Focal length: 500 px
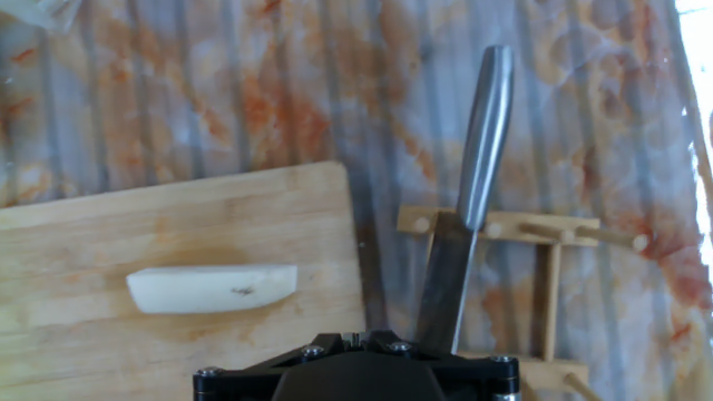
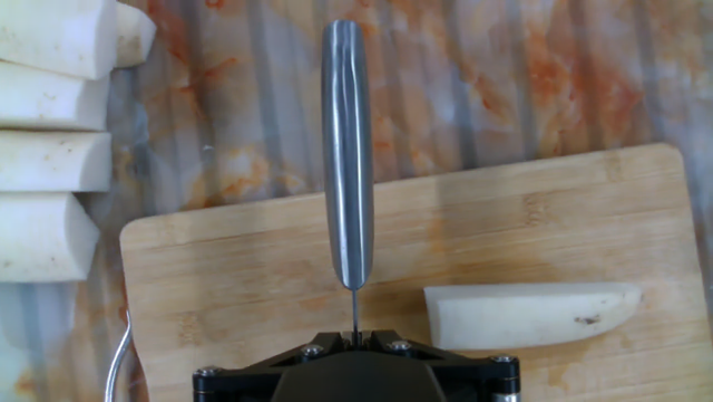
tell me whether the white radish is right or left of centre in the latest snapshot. Right
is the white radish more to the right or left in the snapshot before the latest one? Left
